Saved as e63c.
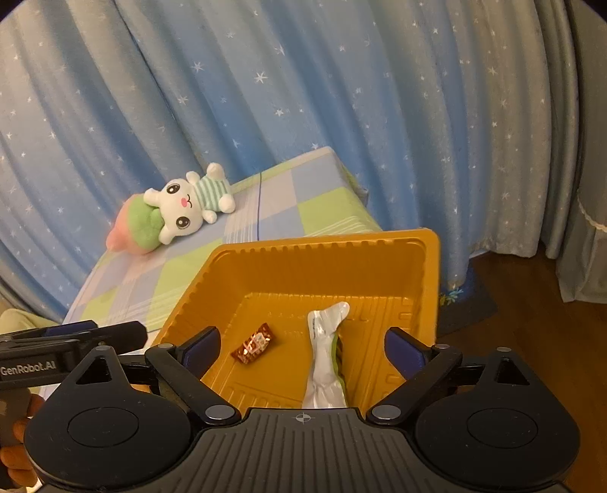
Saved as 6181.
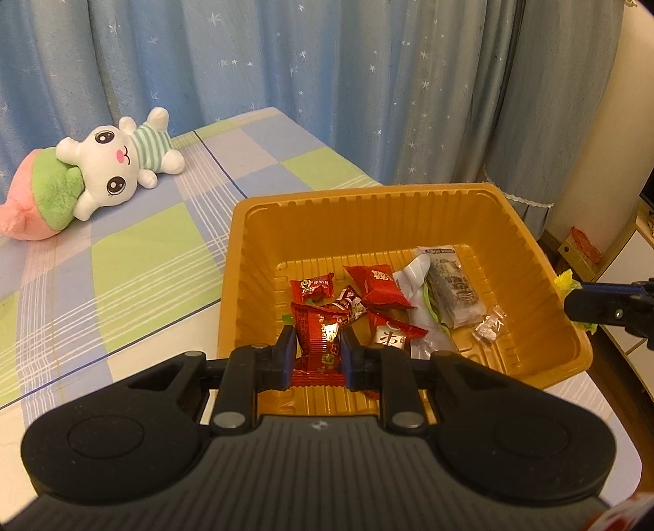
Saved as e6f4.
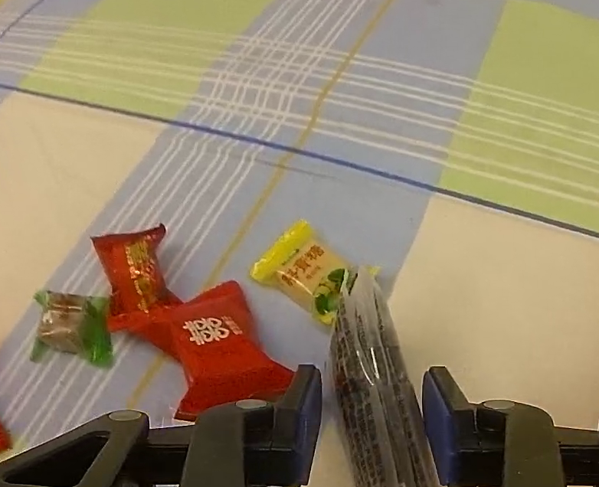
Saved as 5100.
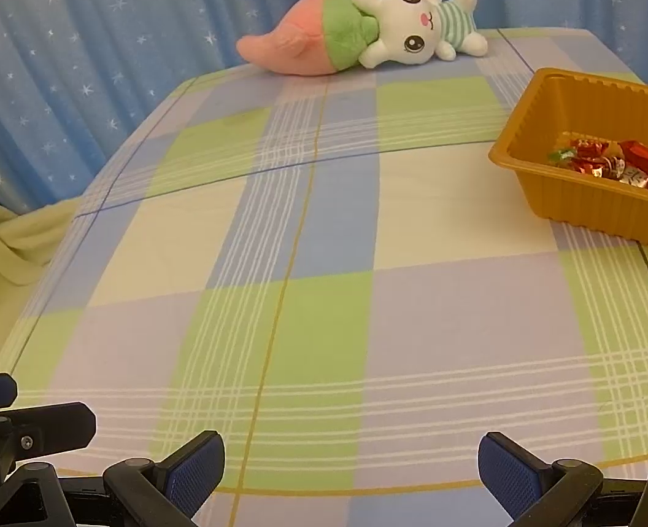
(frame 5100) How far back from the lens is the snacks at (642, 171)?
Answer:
Roughly 31.6 cm from the viewpoint.
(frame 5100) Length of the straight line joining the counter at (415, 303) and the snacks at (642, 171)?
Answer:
Around 22.9 cm.
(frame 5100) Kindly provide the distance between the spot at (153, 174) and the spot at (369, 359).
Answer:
approx 43.7 cm
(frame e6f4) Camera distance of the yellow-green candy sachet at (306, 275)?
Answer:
About 22.1 cm from the camera.
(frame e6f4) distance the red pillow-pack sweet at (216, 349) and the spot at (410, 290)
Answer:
Around 8.0 cm.
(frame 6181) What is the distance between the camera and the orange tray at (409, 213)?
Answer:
Roughly 29.3 cm.
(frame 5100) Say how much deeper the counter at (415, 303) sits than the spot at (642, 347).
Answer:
7.7 cm, approximately.
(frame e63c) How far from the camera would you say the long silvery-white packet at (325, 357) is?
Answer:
Roughly 24.5 cm from the viewpoint.
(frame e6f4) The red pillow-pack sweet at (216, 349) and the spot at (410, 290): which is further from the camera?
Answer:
Farther: the spot at (410, 290)
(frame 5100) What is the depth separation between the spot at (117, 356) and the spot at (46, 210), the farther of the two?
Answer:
Close to 74.7 cm.
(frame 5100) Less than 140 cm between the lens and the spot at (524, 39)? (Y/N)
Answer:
Y.
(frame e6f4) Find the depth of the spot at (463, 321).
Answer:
Around 21.0 cm.
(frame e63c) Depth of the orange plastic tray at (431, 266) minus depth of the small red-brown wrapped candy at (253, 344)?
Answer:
Looks like -8.1 cm.
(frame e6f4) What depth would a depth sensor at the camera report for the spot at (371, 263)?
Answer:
Maybe 23.2 cm.
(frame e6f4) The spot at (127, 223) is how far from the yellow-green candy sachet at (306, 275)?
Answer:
About 9.9 cm apart.
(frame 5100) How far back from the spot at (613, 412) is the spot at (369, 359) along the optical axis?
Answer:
7.7 cm farther.
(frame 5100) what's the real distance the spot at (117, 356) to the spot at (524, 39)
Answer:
It comes to 74.0 cm.
